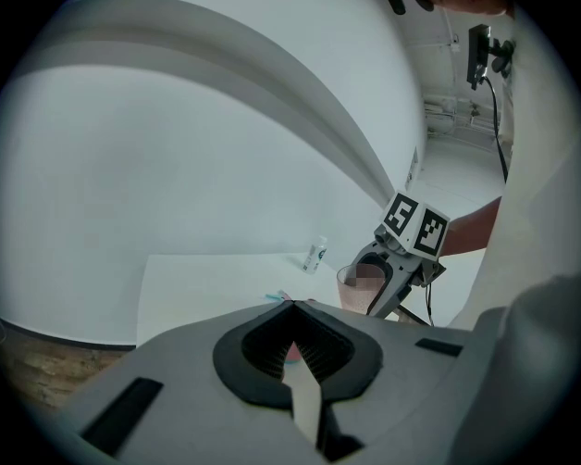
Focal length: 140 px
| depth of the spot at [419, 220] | 13.2 cm |
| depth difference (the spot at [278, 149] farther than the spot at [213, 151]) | 13.2 cm |
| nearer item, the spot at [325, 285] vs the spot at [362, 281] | the spot at [362, 281] |
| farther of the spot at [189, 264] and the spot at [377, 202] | the spot at [377, 202] |
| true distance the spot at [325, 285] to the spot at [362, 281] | 36.3 cm |
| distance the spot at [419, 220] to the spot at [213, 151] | 55.9 cm |
